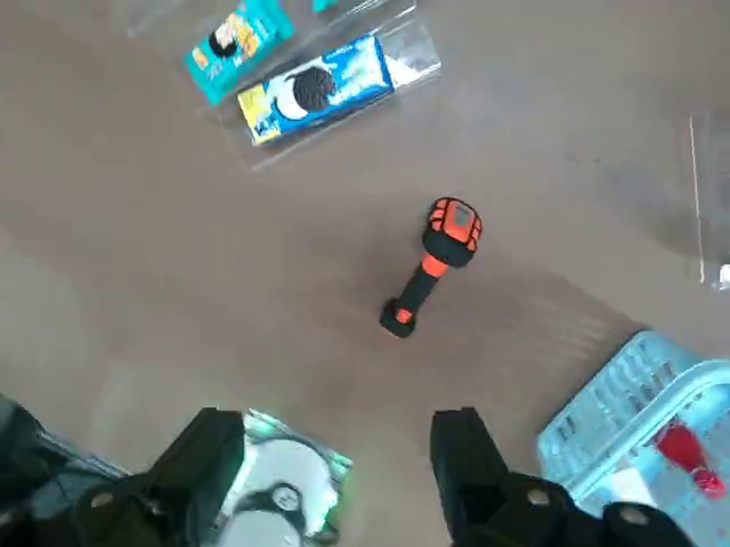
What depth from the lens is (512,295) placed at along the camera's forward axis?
642 millimetres

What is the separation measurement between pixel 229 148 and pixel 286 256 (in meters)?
0.174

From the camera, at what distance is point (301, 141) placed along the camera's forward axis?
23.99 inches

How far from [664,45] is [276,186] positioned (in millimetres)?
523

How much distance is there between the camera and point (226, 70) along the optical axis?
18.62 inches

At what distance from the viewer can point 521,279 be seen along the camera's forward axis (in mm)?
634

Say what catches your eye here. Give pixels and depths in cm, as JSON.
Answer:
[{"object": "barcode scanner", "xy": [432, 264], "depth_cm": 56.5}, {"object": "red Coca-Cola bottle", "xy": [689, 448], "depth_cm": 53.4}]

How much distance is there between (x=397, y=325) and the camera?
1.954ft

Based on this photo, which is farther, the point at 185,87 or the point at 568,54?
the point at 185,87

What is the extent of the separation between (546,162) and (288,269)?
1.296 ft

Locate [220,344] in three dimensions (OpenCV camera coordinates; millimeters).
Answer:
(-243, 109, 723)

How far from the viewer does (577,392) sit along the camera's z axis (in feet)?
2.213

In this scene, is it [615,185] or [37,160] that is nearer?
[615,185]

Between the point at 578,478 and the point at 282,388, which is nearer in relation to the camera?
the point at 578,478

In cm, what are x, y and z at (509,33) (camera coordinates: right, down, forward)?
(17.5, -30.4, 54.4)

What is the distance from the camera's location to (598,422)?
0.580 meters

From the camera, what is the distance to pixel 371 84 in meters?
0.500

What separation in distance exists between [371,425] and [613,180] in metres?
0.517
